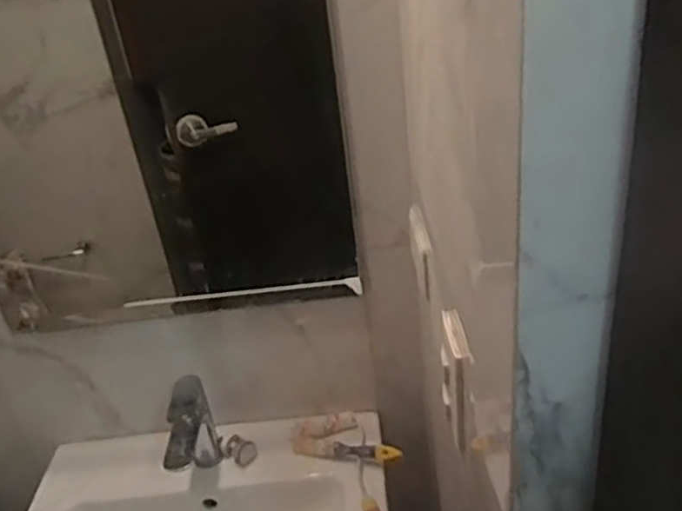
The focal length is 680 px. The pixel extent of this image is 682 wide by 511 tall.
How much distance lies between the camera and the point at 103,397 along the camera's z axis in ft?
3.756

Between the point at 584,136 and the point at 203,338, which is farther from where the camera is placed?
the point at 203,338

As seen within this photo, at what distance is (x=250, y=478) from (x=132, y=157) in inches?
67.14

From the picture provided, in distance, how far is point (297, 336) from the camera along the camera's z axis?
109.2 cm

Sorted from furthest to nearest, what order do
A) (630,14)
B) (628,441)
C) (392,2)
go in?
(392,2) > (628,441) > (630,14)

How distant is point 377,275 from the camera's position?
3.310ft

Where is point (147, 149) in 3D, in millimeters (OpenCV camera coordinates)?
(-690, -380, 2420)

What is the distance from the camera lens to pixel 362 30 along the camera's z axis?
85.2 centimetres

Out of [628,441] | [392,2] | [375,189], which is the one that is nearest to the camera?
[628,441]

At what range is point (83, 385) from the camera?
3.726ft

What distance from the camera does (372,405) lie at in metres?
1.148

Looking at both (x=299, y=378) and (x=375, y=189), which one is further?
(x=299, y=378)

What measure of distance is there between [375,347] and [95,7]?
5.235ft

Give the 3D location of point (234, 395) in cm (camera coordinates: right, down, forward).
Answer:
(-17.7, 23.3, 112.5)

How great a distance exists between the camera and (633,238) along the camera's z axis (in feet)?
1.098

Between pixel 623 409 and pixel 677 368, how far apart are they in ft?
0.142

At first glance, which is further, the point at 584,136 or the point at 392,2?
the point at 392,2

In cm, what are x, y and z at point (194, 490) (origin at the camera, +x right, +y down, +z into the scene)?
(-23.4, 37.6, 108.6)

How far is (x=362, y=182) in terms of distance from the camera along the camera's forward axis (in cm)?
95.5

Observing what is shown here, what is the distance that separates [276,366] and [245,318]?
0.339 ft

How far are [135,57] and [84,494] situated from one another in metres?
1.524

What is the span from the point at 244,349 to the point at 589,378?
0.789 meters

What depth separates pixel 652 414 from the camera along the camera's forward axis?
384mm
